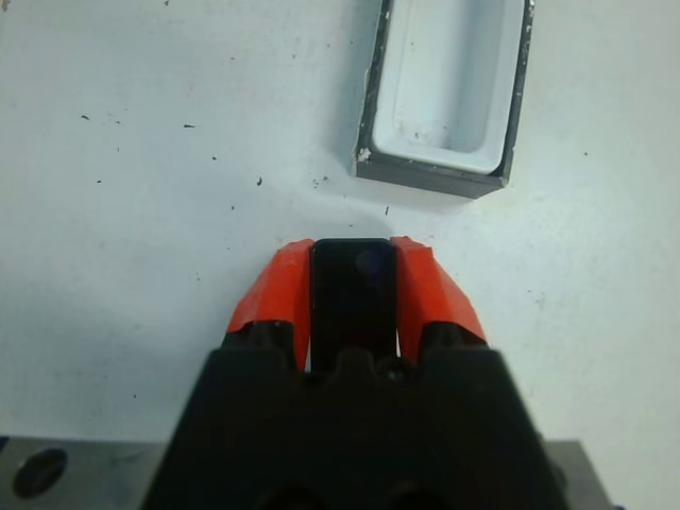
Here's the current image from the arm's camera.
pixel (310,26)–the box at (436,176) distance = 0.07 meters
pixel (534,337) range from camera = 0.12 meters
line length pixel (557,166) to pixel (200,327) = 0.15 meters
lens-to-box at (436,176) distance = 0.10 meters
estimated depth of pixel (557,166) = 0.12 meters
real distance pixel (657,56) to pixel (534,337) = 0.13 meters
